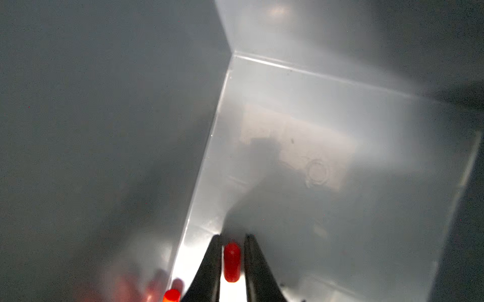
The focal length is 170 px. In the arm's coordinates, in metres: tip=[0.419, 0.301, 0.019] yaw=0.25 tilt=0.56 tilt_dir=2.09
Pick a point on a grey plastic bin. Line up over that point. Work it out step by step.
Grey plastic bin: pixel (392, 125)
Spot straight below the gripper: (235, 244)
Error right in the picture ≈ 0.080 m
Error up in the picture ≈ 0.061 m
Picture right, in the arm's axes = (cos(yaw), sin(yaw)) = (cos(0.25), sin(0.25)) = (0.969, 0.247)
Picture up, in the arm's axes = (-sin(yaw), cos(yaw)) = (-0.247, 0.969)
Move = error right · picture right + error up · picture up = 0.080 · (0.969, 0.247) + 0.061 · (-0.247, 0.969) = (0.062, 0.079) m
New position = tip + move = (0.419, 0.301) + (0.062, 0.079) = (0.481, 0.380) m
Distance to move = √(0.062² + 0.079²) = 0.100 m
Lined up to begin with (within 0.02 m)? 0.100 ≥ 0.02, so no
